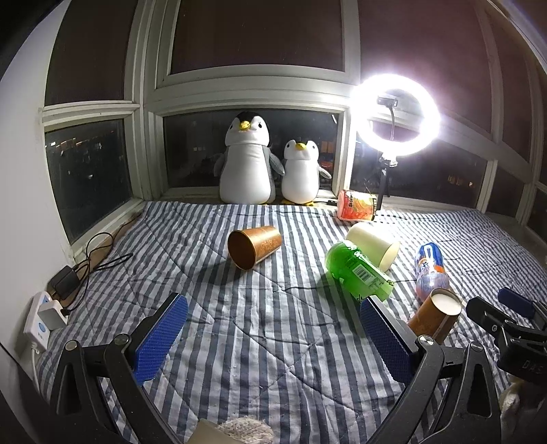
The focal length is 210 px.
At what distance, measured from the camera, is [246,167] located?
59.1cm

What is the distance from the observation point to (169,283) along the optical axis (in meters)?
0.331

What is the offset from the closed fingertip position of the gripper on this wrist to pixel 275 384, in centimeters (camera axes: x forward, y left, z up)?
(6.6, -0.1, -14.1)

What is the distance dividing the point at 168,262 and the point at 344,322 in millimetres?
342

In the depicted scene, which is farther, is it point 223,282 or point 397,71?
point 397,71

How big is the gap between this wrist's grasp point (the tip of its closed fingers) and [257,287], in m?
0.221

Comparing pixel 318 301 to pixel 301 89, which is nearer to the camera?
pixel 318 301

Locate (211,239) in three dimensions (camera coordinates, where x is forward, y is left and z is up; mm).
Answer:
(468, 144, -15)

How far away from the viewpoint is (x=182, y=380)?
7.40 inches

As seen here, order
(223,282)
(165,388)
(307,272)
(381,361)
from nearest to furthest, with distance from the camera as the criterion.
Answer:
1. (165,388)
2. (381,361)
3. (223,282)
4. (307,272)

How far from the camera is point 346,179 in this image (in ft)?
2.332

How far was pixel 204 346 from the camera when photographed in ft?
0.774

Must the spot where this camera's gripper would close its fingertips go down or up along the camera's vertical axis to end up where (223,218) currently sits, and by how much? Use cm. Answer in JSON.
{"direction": "up", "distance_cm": 7.3}

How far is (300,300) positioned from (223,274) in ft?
0.475

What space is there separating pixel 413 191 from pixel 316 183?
1.596 ft

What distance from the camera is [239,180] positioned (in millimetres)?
603

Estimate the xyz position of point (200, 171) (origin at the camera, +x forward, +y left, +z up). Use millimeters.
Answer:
(750, 283, 233)

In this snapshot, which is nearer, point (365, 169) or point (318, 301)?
point (318, 301)

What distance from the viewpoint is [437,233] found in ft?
1.724

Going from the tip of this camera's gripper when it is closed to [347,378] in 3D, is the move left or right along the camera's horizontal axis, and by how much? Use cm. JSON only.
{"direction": "right", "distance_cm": 8.8}

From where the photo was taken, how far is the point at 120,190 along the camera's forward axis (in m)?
0.602

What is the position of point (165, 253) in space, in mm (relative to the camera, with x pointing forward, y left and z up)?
(410, 236, -44)

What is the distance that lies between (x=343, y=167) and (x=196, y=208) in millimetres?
511

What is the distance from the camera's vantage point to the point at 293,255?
1.397ft

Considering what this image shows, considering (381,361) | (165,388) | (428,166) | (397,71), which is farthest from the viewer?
(428,166)

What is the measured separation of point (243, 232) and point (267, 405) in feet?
0.880

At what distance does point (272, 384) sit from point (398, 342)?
19.1 cm
